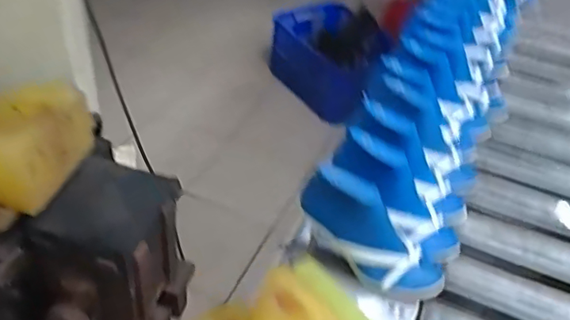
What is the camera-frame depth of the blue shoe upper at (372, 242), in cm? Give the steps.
Edge pixels: (306, 182), (434, 296)
Physical size across the view ≈ 29.8 cm
Size in pixels = √((434 - 306)² + (296 - 182)²) = 171 px
Focal length ≈ 520 px
Distance = focal length × physical size / size in pixels = 520 × 29.8 / 171 = 90.6 cm
